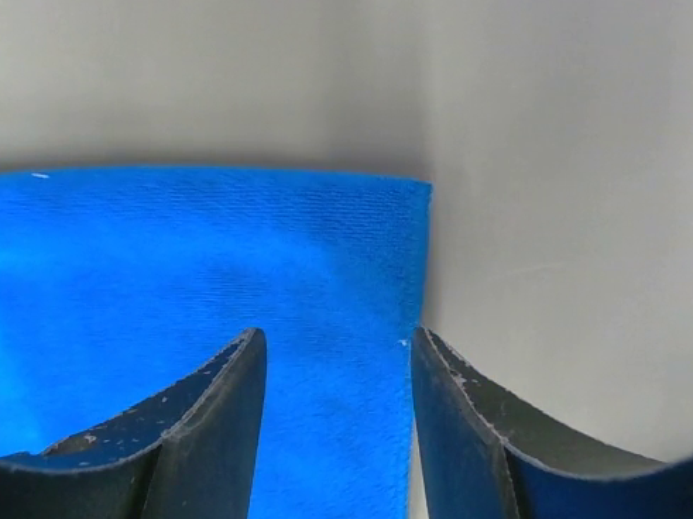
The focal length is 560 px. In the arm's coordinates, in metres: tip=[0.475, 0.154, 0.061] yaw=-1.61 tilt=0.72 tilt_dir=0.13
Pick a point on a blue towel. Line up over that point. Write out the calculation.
Blue towel: pixel (67, 291)
Going straight down, the gripper lands at: (354, 308)
Offset right in the picture ≈ -0.100 m
Offset up in the picture ≈ 0.003 m
Picture right, in the arm's axes = (cos(yaw), sin(yaw)) = (cos(-1.61), sin(-1.61)) = (-0.039, -0.999)
Picture up, in the arm's axes = (-sin(yaw), cos(yaw)) = (0.999, -0.039)
Move = offset right * picture right + offset up * picture up = -0.100 * (-0.039, -0.999) + 0.003 * (0.999, -0.039) = (0.007, 0.100) m
New position = tip + move = (0.475, 0.154) + (0.007, 0.100) = (0.482, 0.254) m
Distance to move = sqrt(0.007^2 + 0.100^2) = 0.100 m
Lined up before the move (within 0.02 m)? 0.100 >= 0.02, so no
